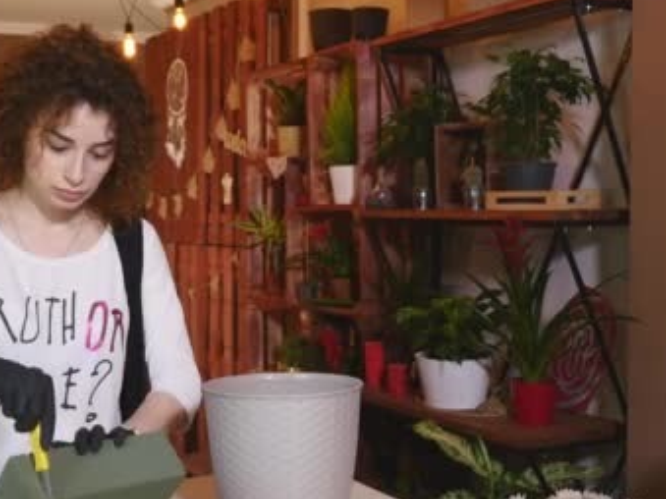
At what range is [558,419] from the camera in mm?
2883

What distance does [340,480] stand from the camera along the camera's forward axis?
127cm

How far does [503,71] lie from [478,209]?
0.47 m

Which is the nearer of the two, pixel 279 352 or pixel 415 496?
pixel 415 496

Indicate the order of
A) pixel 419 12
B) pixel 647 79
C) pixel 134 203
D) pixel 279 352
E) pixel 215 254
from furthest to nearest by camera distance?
pixel 215 254
pixel 279 352
pixel 419 12
pixel 647 79
pixel 134 203

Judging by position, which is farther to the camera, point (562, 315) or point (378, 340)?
point (378, 340)

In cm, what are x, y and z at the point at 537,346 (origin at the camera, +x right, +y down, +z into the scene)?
(56, 27, 281)

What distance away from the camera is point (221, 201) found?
17.9 feet

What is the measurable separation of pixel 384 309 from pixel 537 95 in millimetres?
1029

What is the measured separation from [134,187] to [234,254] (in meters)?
3.43

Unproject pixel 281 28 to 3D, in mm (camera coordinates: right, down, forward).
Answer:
(-247, -1062, 4895)

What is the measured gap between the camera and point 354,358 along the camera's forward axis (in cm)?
369

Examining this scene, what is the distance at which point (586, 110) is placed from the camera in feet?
9.90

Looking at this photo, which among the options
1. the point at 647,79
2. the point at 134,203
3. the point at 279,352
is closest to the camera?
the point at 134,203

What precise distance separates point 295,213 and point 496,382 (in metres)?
1.34

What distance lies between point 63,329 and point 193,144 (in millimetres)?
4162

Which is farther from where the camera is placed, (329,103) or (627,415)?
(329,103)

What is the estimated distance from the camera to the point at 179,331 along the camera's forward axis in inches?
69.9

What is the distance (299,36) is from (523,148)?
2189 mm

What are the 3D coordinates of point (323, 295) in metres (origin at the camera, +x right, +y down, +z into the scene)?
(-0.04, 0.18, 3.94)

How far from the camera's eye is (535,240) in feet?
10.6

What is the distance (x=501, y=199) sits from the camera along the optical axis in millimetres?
2894

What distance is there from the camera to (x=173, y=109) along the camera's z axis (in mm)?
6058
